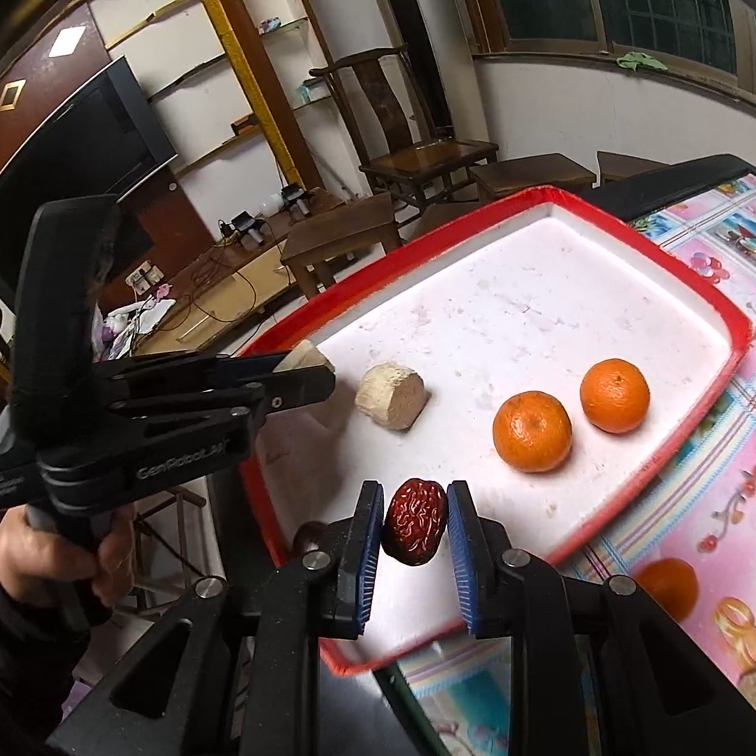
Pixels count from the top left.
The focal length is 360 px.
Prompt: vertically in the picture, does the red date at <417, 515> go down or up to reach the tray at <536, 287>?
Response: Up

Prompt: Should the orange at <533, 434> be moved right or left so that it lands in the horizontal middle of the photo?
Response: Left

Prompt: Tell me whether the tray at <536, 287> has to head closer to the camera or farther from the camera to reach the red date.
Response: Closer

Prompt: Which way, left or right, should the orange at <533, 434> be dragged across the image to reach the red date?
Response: Left

